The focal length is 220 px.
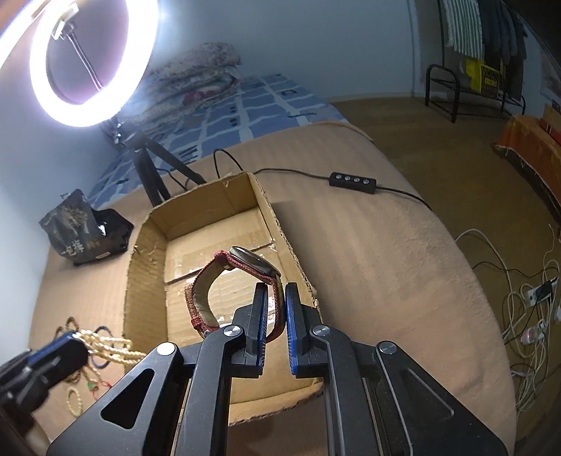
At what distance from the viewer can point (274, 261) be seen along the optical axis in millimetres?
242

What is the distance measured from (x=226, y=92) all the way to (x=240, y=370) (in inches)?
42.57

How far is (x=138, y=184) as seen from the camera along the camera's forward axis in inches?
19.93

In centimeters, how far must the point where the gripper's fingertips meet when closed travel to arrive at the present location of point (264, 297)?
2.7

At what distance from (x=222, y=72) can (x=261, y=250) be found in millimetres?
916

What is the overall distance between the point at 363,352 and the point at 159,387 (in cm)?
7.3

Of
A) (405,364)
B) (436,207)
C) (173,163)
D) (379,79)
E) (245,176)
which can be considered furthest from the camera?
(379,79)

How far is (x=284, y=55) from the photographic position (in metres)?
1.07

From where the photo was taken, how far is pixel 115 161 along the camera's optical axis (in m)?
0.81

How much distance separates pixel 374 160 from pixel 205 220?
11.72 inches

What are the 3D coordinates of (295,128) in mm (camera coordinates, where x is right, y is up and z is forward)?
(44, 243, 459)

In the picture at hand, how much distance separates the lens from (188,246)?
0.29m

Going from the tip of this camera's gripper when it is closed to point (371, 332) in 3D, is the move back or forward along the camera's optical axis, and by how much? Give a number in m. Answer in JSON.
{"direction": "forward", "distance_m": 0.043}

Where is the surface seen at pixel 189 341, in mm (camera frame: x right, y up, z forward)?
(-94, -118, 199)

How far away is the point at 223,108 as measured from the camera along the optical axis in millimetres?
778

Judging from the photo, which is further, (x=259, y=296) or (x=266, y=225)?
(x=266, y=225)

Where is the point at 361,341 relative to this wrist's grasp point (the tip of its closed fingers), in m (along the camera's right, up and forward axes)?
(0.077, -0.063, 0.040)

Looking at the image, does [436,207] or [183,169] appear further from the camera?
[436,207]

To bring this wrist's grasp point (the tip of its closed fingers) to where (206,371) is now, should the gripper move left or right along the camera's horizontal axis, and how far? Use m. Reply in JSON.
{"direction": "left", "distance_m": 0.023}

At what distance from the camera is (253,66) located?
1.10 metres

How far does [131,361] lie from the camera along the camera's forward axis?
0.13 m

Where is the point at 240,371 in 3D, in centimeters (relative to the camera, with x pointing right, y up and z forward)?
(-1.3, -5.1, 6.7)

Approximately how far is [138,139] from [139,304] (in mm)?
221

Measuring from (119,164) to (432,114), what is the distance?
192.7cm

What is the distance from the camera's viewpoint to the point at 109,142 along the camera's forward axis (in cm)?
82.7

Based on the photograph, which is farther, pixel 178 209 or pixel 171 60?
pixel 171 60

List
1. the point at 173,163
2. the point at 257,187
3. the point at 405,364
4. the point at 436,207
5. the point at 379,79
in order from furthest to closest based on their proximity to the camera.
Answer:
the point at 379,79
the point at 436,207
the point at 173,163
the point at 257,187
the point at 405,364
